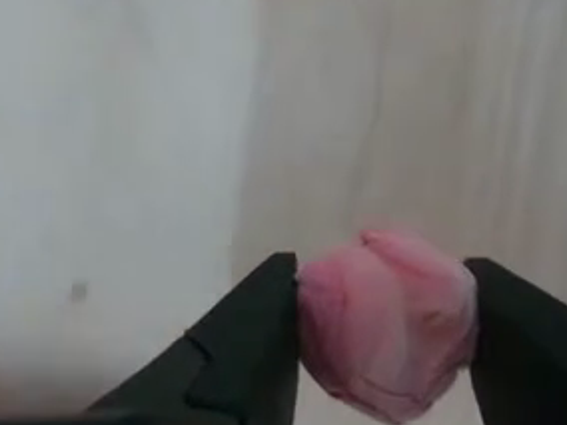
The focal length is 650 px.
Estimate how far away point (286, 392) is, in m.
0.082
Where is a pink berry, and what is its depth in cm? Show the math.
Position in the image: (386, 322)
Edges: (388, 232), (388, 424)
Size in pixels = 424 - 232 = 192 px
Real size ≈ 3.0 cm
Distance = focal length · real size / size in pixels = 650 · 3.0 / 192 = 10.2 cm
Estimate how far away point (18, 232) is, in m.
0.156
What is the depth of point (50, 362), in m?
0.157
